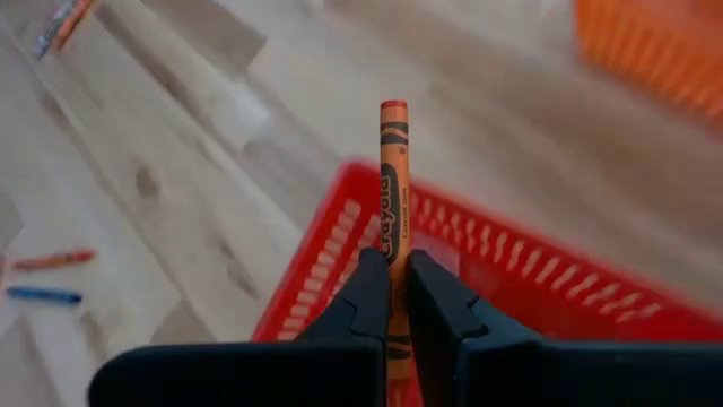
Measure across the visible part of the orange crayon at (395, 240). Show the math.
Real span ≈ 7.4 cm
Edge pixels: (395, 101), (395, 380)
Span in the image = 380 − 101 = 279 px
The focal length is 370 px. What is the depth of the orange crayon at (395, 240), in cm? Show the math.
Distance = focal length × real span ÷ span in the image = 370 × 7.4 ÷ 279 = 9.8 cm
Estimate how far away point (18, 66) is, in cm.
40.9
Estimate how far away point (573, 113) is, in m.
0.194
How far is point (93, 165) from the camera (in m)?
0.323
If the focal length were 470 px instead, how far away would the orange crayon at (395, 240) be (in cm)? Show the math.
Distance = focal length × real span ÷ span in the image = 470 × 7.4 ÷ 279 = 12.5 cm
